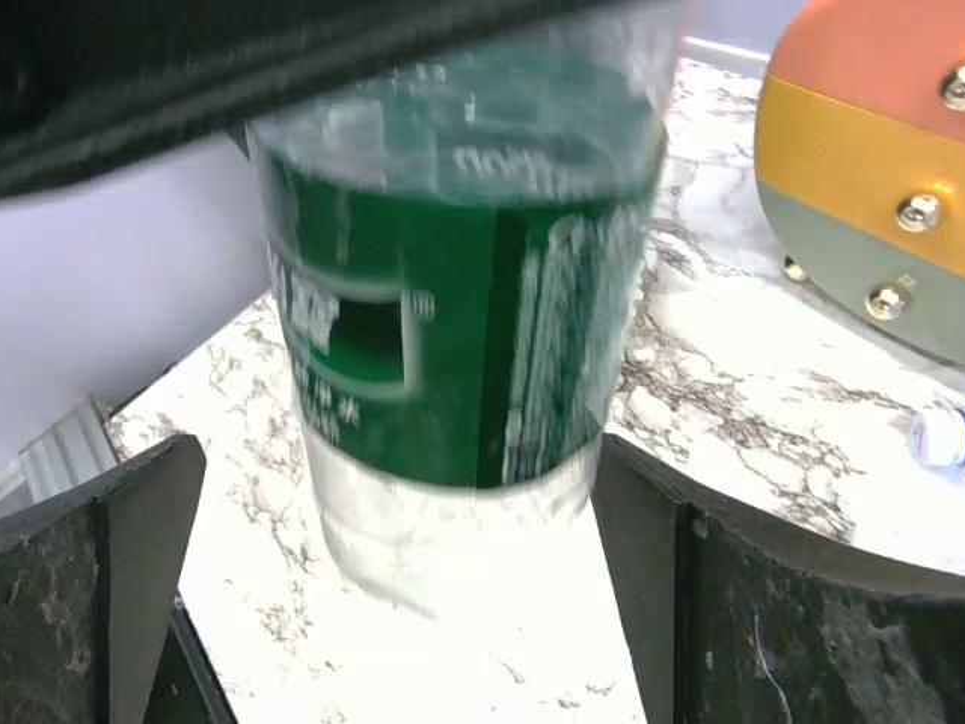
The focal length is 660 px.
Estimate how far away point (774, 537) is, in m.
0.09
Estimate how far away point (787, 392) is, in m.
0.45
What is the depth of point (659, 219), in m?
0.57
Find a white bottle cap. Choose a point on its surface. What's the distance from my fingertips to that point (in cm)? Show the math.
Where the fingertips would meet: pixel (390, 447), depth ≈ 14.9 cm
White bottle cap: pixel (937, 433), depth ≈ 36.5 cm
Forward = object depth - fingertip depth = 36.5 - 14.9 = 21.6 cm
Right of the fingertips ≈ 29.8 cm
Down from the fingertips ≈ 2.0 cm
Straight-line distance = sqrt(forward^2 + right^2 + down^2) = sqrt(21.6^2 + 29.8^2 + 2.0^2) = 36.9 cm
